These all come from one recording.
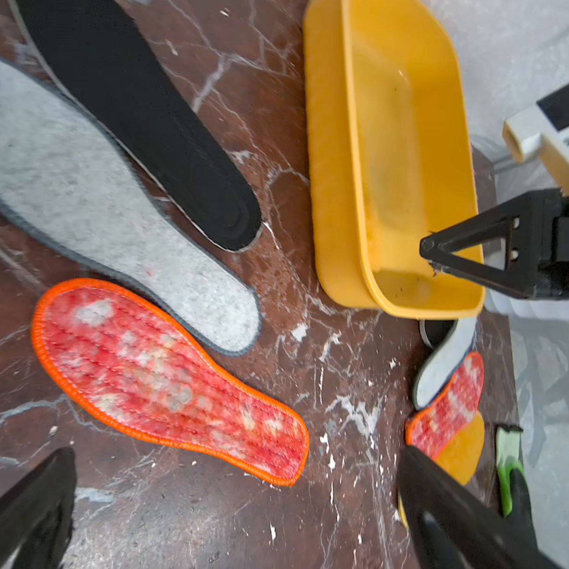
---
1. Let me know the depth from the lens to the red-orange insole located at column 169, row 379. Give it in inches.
8.8
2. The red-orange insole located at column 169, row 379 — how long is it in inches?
9.0
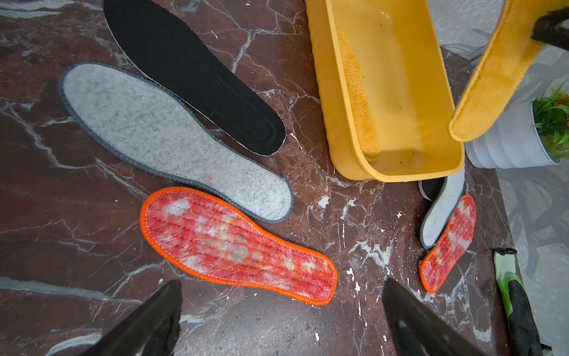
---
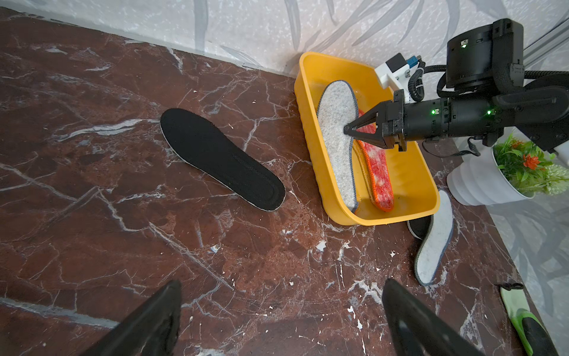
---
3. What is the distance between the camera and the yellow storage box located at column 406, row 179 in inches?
17.6
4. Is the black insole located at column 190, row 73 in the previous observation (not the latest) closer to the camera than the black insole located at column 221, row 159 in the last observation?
yes
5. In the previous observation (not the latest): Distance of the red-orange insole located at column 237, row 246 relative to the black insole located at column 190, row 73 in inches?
7.6
